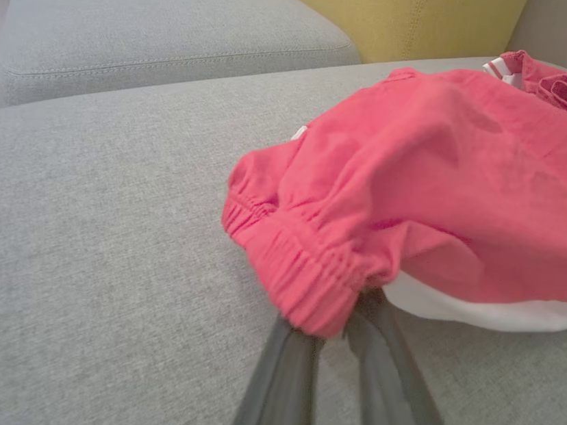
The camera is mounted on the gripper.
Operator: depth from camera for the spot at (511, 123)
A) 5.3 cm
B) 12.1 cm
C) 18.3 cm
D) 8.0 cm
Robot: C
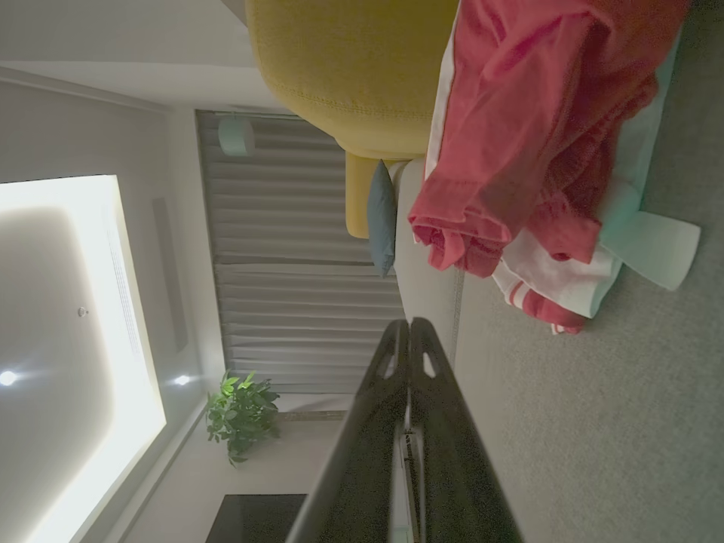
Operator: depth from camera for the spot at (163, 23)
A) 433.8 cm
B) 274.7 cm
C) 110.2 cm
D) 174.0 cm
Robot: D
